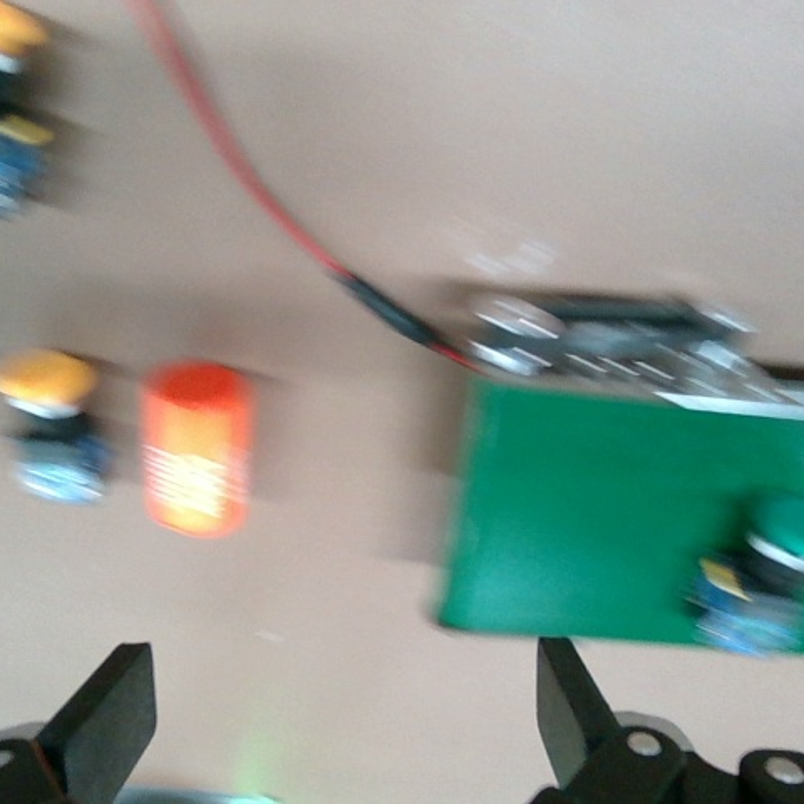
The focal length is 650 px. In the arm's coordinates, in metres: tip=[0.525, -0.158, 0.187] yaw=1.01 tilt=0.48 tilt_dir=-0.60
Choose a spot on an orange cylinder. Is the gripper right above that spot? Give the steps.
Orange cylinder: at (196, 402)
Spot straight below the gripper: (376, 325)
Gap right in the image ≈ -0.085 m
Gap up in the image ≈ -0.022 m
Image right, in the arm's axes = (cos(yaw), sin(yaw)) = (cos(1.01), sin(1.01)) = (0.532, 0.847)
Image up, in the arm's axes = (-sin(yaw), cos(yaw)) = (-0.847, 0.532)
Move = gap right × image right + gap up × image up = -0.085 × (0.532, 0.847) + (-0.022) × (-0.847, 0.532) = (-0.027, -0.084) m
Goal = tip + move = (0.525, -0.158) + (-0.027, -0.084) = (0.498, -0.242) m
Length of the move = √((-0.027)² + (-0.084)²) = 0.088 m
Lined up (within 0.02 m)? 0.088 ≥ 0.02, so no
